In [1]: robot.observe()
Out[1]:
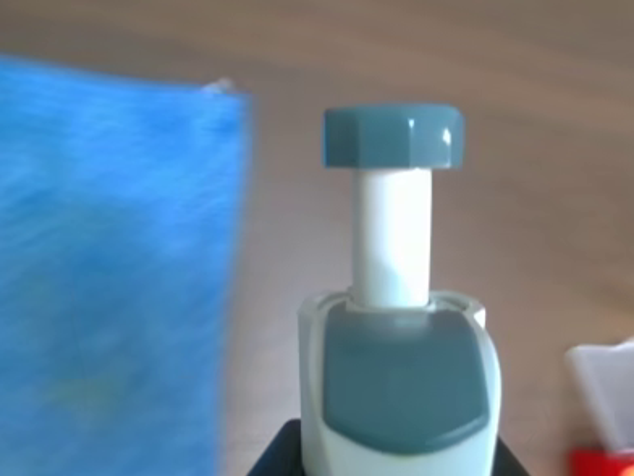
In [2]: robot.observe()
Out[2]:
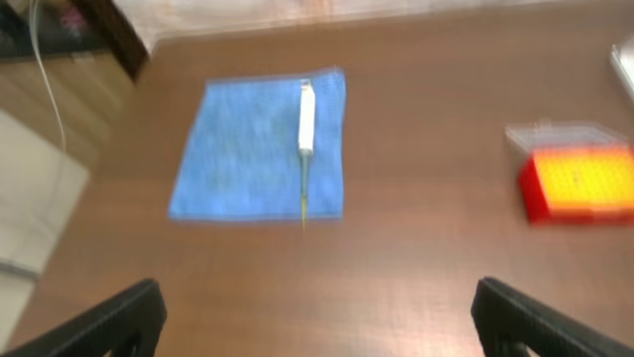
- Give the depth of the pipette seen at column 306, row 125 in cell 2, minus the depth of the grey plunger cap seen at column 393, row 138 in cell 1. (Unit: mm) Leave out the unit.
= 465
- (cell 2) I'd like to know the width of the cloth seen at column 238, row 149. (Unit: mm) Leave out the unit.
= 290
